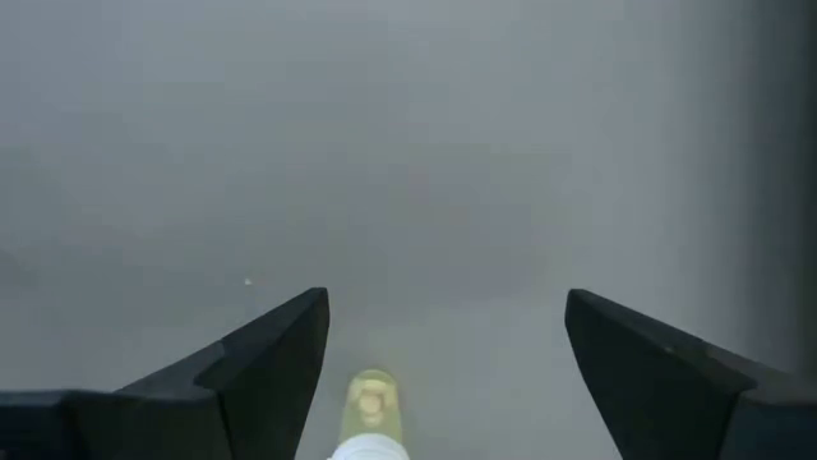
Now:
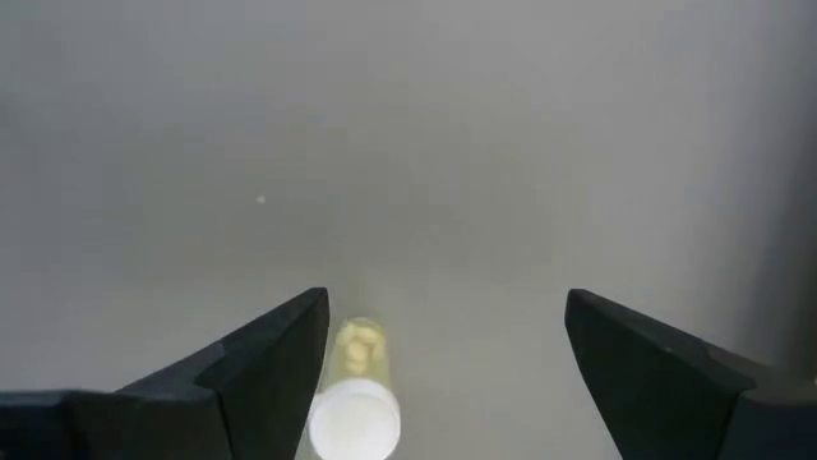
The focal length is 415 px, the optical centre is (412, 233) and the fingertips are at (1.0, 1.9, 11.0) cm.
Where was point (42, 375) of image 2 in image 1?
out of view
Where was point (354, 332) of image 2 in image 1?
[362, 386]
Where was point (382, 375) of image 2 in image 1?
[393, 426]
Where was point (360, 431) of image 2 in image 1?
out of view
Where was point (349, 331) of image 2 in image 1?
[357, 386]
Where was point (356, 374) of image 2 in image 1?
[367, 428]
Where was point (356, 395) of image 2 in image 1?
[366, 451]
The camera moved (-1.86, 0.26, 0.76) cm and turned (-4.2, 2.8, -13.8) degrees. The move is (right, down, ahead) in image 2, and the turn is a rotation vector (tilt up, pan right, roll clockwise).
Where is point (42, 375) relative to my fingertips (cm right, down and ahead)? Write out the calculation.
Same point in image 1: out of view, so can't triangulate
Depth ≈ 18.0 cm
Right of the camera ≈ -16.2 cm
Down from the camera ≈ 6.2 cm
Offset = (right, down, depth) - fingertips = (-16.2, 6.2, 18.0) - (1.0, 1.9, 11.0) = (-17.2, 4.3, 7.0) cm
Between the fingers? no
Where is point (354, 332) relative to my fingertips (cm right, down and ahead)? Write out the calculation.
Same point in image 1: (362, 386)
Lens distortion: small
With the camera's turn undone = (362, 386) rotated by (4.2, -2.8, 13.8) degrees = (312, 335)
Parallax in x = 312 - 354 = -42 px
Pixels from centre = 312 - 412 = -100 px
Depth = (focal length × move right - pixels from centre × move ahead) / parallax = (415 × (-1.86) - (-100) × 0.76) / (-42) = (-771.9 - (-76)) / (-42) = -695.9 / (-42) = 16.6 cm
Right of the camera = (x - centre x) × depth / focal length = (354 - 412) × 16.6 / 415 = -2.3 cm
Down from the camera = (y - centre y) × depth / focal length = (332 - 233) × 16.6 / 415 = 4.0 cm
Offset = (right, down, depth) - fingertips = (-2.3, 4.0, 16.6) - (1.0, 1.9, 11.0) = (-3.3, 2.1, 5.6) cm
Between the fingers? no
